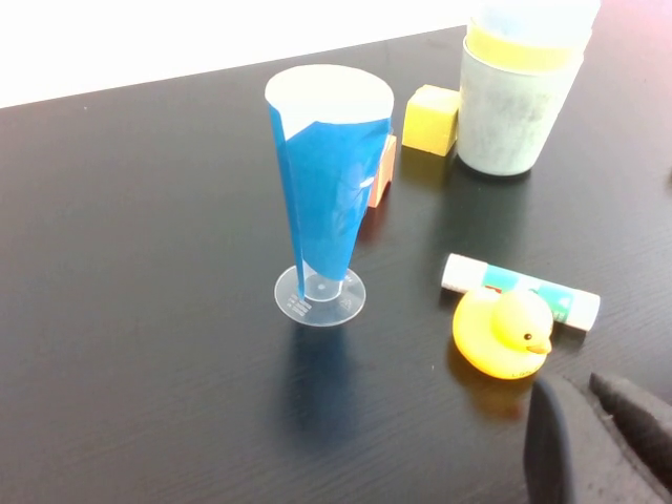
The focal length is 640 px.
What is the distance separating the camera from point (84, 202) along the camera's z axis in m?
0.434

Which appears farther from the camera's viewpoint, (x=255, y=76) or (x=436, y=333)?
(x=255, y=76)

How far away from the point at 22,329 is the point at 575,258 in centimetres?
32.9

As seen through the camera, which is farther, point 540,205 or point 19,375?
point 540,205

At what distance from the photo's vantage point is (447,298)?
1.236 feet

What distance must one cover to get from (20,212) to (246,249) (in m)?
0.152

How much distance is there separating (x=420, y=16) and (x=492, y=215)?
373 mm

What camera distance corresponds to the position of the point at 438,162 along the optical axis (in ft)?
1.638

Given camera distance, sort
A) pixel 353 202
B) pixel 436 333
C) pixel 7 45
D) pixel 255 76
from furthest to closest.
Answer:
pixel 255 76
pixel 7 45
pixel 436 333
pixel 353 202

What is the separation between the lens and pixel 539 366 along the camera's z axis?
33.2cm

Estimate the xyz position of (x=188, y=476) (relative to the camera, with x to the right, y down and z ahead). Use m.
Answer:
(-0.065, 0.094, 0.279)

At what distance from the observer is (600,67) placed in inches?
26.25

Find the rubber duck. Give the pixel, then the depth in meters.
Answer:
(502, 332), 0.319 meters

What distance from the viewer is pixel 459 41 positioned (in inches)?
28.07

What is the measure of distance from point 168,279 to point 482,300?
0.181 m

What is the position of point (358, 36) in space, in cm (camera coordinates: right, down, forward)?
(2.2, -24.2, 69.7)

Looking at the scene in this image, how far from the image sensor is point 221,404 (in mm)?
309

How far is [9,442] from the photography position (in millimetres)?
287
